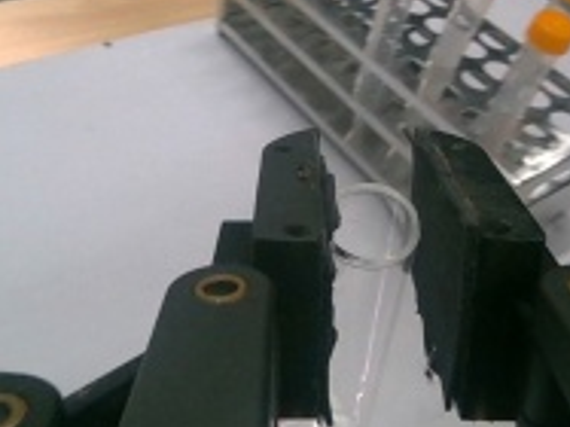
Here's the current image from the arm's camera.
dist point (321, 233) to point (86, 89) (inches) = 13
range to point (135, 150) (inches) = 14
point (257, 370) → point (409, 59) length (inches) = 12
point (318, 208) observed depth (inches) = 3
